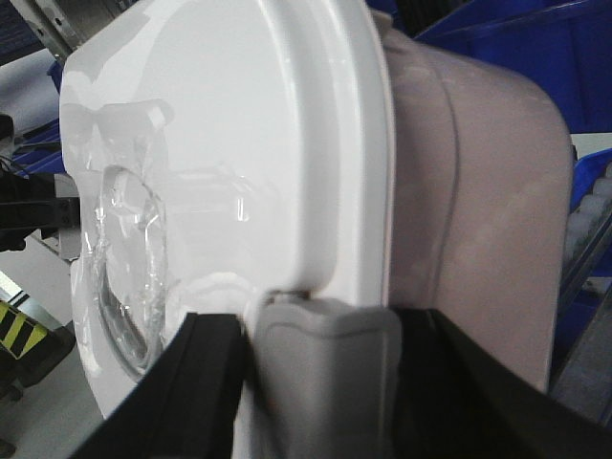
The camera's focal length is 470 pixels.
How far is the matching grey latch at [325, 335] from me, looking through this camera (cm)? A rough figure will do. 8 cm
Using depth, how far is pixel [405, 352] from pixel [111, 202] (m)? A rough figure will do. 0.14 m
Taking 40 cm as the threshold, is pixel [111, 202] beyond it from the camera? no
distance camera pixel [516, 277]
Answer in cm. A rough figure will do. 13 cm
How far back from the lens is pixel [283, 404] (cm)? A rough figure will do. 10 cm
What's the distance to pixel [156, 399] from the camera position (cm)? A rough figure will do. 8 cm
